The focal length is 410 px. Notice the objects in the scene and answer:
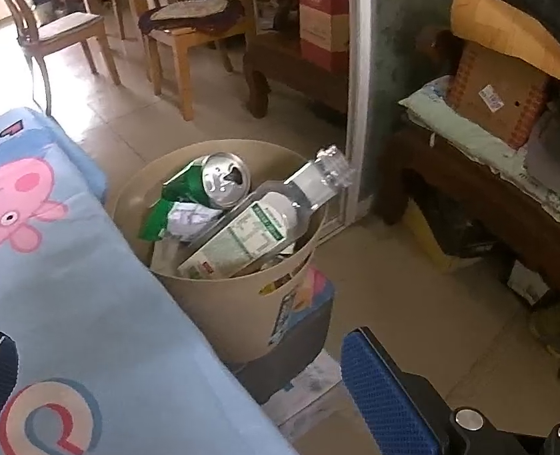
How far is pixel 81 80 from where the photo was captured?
226.1 cm

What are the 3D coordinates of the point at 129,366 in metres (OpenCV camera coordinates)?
(-0.094, 0.091, 0.241)

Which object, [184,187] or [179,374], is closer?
[179,374]

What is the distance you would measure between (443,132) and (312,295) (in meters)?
0.610

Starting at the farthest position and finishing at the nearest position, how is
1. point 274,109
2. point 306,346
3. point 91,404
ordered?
1. point 274,109
2. point 306,346
3. point 91,404

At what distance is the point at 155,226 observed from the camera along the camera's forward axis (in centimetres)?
40.4

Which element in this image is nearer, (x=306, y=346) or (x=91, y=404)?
(x=91, y=404)

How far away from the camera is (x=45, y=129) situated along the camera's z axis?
1.457 feet

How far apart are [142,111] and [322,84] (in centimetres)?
102.3

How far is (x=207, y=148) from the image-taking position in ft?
1.544

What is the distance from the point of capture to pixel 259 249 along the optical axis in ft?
1.228

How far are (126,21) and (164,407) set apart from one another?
3430 millimetres

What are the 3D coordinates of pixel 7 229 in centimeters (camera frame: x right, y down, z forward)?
(-25.3, 0.2, 32.2)

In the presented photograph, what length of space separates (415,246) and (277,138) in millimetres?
743

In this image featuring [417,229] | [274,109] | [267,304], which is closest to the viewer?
[267,304]

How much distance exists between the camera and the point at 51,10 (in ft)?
12.177

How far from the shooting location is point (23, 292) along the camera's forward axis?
0.899ft

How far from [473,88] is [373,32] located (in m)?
0.276

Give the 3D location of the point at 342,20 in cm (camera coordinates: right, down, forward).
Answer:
(21.5, -61.1, 111.3)

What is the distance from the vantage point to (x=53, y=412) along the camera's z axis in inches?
8.42

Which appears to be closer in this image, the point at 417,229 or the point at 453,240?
the point at 453,240

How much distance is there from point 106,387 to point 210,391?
68 millimetres

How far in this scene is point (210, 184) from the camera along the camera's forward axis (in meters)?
0.383
